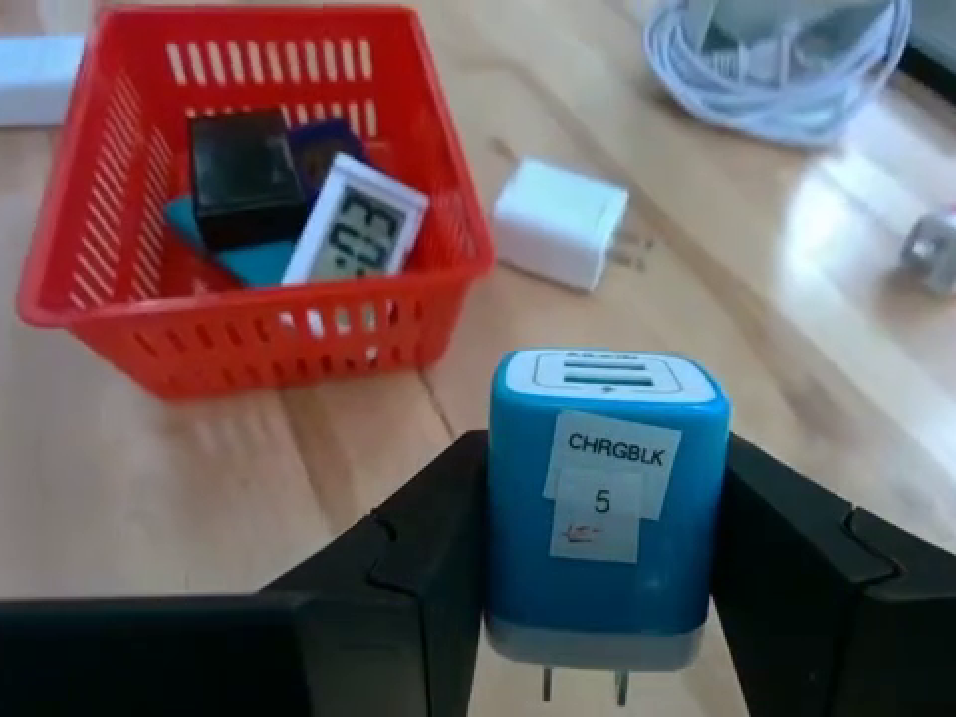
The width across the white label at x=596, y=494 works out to 1.1cm.
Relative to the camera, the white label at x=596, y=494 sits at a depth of 8.5cm.
